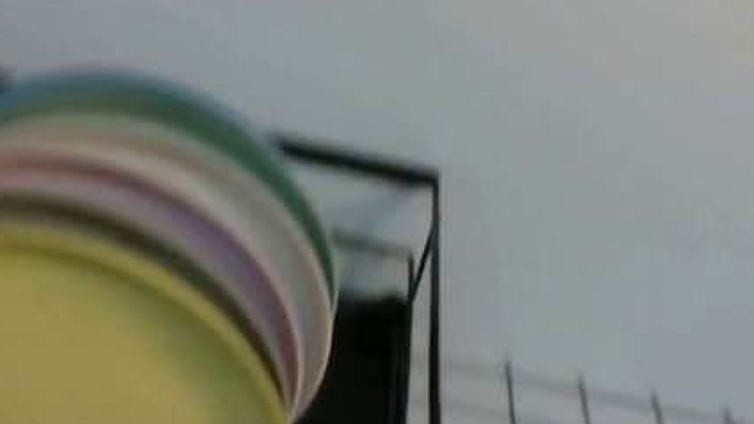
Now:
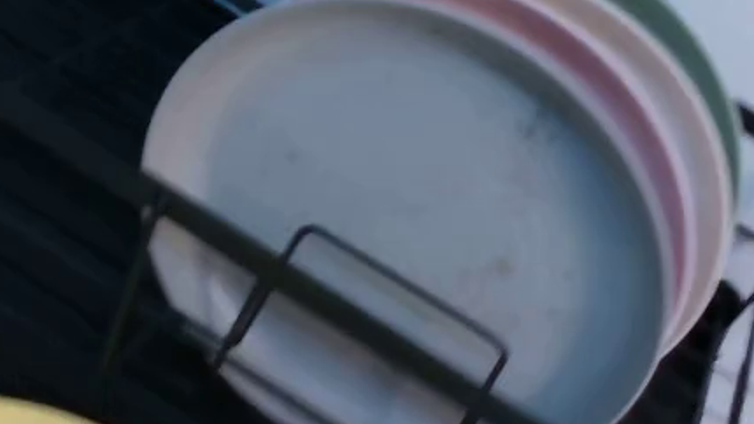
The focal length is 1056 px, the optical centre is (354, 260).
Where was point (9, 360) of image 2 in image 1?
out of view
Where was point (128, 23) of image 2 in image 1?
out of view
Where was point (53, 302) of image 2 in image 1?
out of view
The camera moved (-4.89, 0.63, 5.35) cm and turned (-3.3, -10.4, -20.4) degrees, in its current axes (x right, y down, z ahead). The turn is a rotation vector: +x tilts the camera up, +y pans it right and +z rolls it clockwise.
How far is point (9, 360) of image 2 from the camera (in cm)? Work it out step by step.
Match in image 1: out of view, so can't triangulate
Depth by eye ≈ 40.6 cm
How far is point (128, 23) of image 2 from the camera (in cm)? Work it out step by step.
Match in image 1: out of view, so can't triangulate
Depth by eye ≈ 57.4 cm
